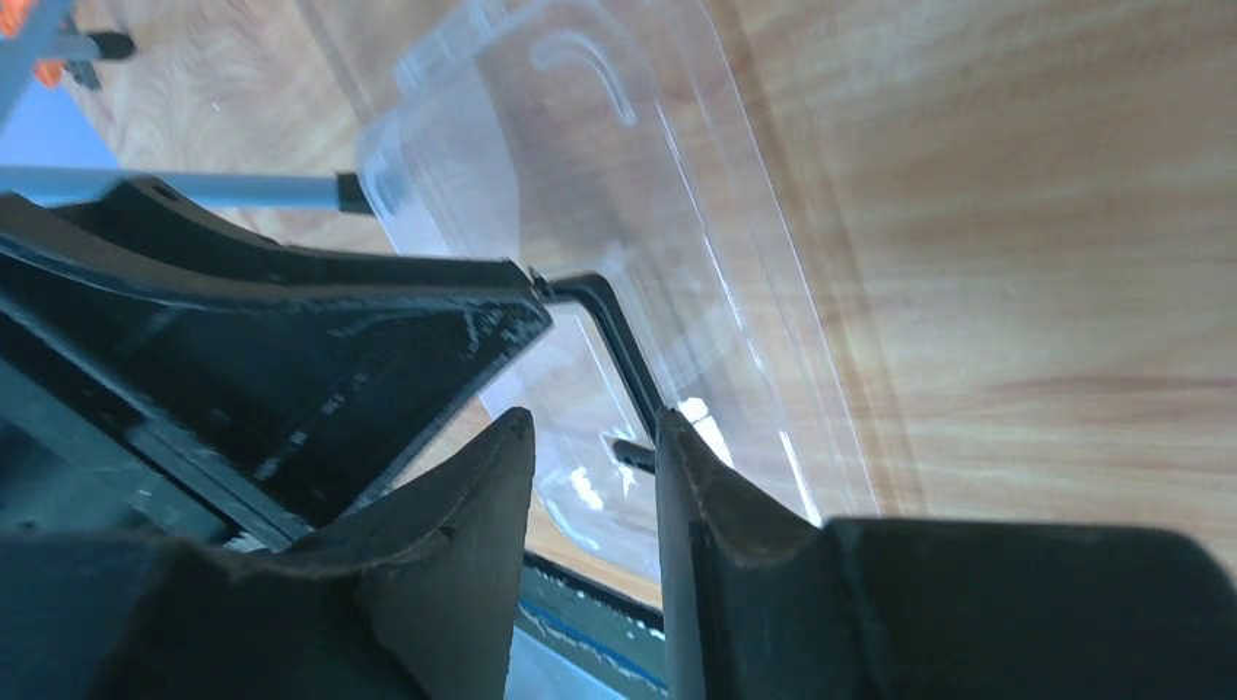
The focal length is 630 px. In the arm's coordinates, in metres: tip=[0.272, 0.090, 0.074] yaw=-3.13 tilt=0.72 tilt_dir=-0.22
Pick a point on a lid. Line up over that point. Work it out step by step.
Lid: pixel (560, 156)
Going straight down, the gripper lands at: (730, 298)
Gap right in the picture ≈ -0.066 m
Gap up in the picture ≈ 0.026 m
Picture right, in the arm's axes = (cos(yaw), sin(yaw)) = (cos(-3.13), sin(-3.13)) = (-1.000, -0.012)
Picture up, in the arm's axes = (-sin(yaw), cos(yaw)) = (0.012, -1.000)
Move = gap right * picture right + gap up * picture up = -0.066 * (-1.000, -0.012) + 0.026 * (0.012, -1.000) = (0.066, -0.025) m
Target = tip + move = (0.272, 0.090) + (0.066, -0.025) = (0.338, 0.065) m
Distance to move = sqrt(0.066^2 + (-0.025)^2) = 0.071 m
Lined up before moving (within 0.02 m)? 0.071 >= 0.02, so no
